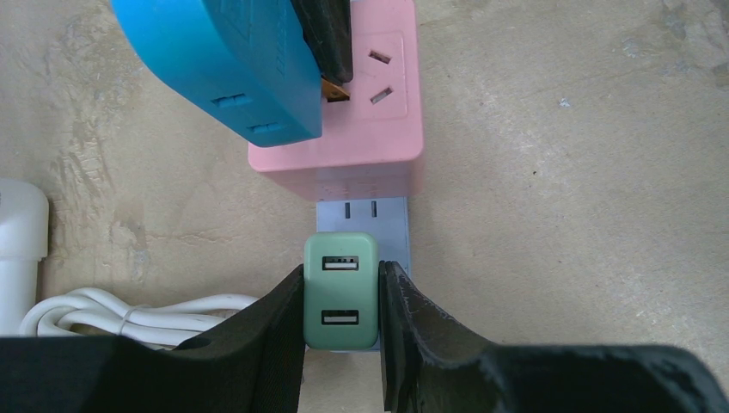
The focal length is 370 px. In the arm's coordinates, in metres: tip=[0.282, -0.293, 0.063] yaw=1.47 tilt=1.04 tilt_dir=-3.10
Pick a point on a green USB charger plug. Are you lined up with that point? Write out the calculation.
Green USB charger plug: pixel (340, 253)
Where the gripper would land if it went straight down: (350, 270)
Gap right in the image ≈ 0.002 m
Gap up in the image ≈ 0.005 m
Image right, in the arm's axes = (cos(yaw), sin(yaw)) = (cos(1.47), sin(1.47)) = (0.101, 0.995)
Image up, in the arm's axes = (-sin(yaw), cos(yaw)) = (-0.995, 0.101)
Move = gap right × image right + gap up × image up = 0.002 × (0.101, 0.995) + 0.005 × (-0.995, 0.101) = (-0.005, 0.002) m
Target = tip + move = (0.282, -0.293) + (-0.005, 0.002) = (0.277, -0.291) m
Distance to move = √((-0.005)² + 0.002²) = 0.005 m
Lined up (within 0.02 m)? 0.005 < 0.02, so yes
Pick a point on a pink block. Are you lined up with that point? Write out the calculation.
Pink block: pixel (358, 163)
Where the gripper would land if it went straight down: (350, 270)
Gap right in the image ≈ 0.012 m
Gap up in the image ≈ 0.033 m
Image right, in the arm's axes = (cos(yaw), sin(yaw)) = (cos(1.47), sin(1.47)) = (0.101, 0.995)
Image up, in the arm's axes = (-sin(yaw), cos(yaw)) = (-0.995, 0.101)
Move = gap right × image right + gap up × image up = 0.012 × (0.101, 0.995) + 0.033 × (-0.995, 0.101) = (-0.032, 0.015) m
Target = tip + move = (0.282, -0.293) + (-0.032, 0.015) = (0.250, -0.278) m
Distance to move = √((-0.032)² + 0.015²) = 0.035 m
Lined up (within 0.02 m)? 0.035 ≥ 0.02, so no
